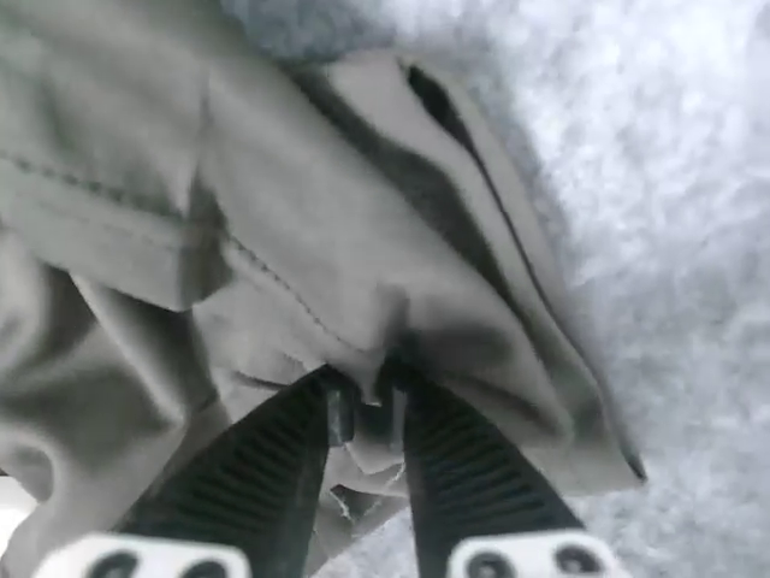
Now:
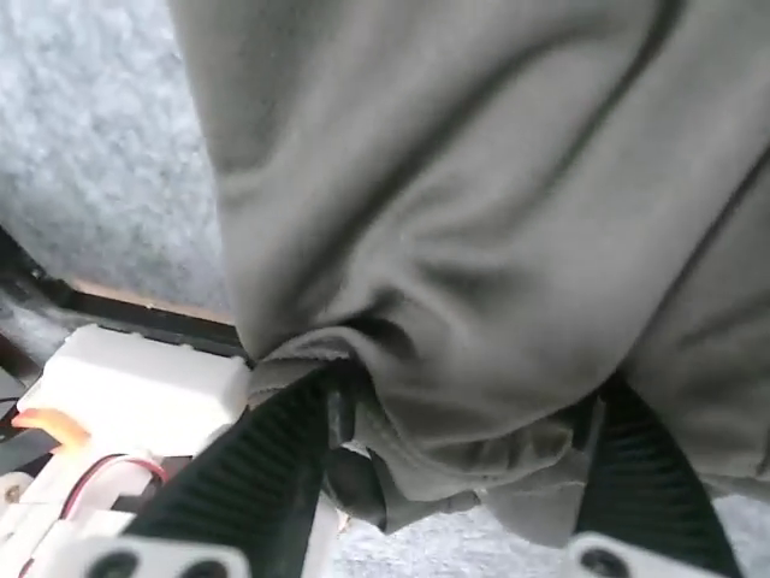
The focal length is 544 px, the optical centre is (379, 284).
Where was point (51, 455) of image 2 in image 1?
out of view
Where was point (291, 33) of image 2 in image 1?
out of view
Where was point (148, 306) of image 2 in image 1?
out of view
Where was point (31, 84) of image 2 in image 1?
out of view
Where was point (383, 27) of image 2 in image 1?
out of view
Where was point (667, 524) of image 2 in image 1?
on the gripper
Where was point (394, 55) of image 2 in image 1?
out of view
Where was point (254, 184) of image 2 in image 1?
out of view
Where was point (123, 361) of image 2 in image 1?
out of view
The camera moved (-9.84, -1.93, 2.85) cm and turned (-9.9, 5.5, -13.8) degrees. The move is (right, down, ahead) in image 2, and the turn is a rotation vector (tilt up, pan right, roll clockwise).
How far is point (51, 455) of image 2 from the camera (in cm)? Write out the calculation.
Same point in image 1: out of view, so can't triangulate
Depth ≈ 17.7 cm
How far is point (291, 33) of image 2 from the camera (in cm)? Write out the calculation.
Same point in image 1: out of view, so can't triangulate
Depth ≈ 8.4 cm
